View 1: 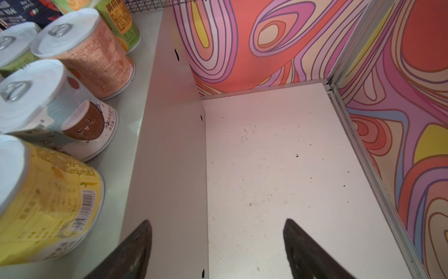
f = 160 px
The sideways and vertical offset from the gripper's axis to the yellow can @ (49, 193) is 109 mm to the left and 10 mm up.
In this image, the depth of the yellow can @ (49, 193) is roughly 104 mm.
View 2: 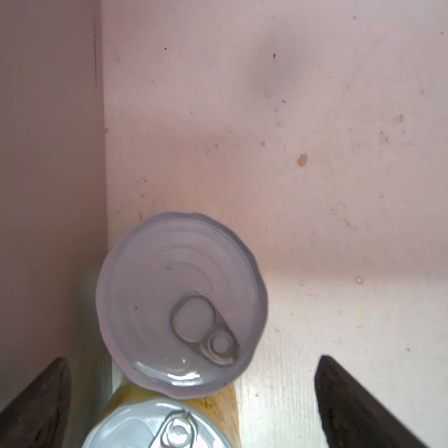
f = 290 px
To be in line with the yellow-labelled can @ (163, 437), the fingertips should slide 9 mm to the left.
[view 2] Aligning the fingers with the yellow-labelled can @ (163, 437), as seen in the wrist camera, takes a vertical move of 50 mm down.
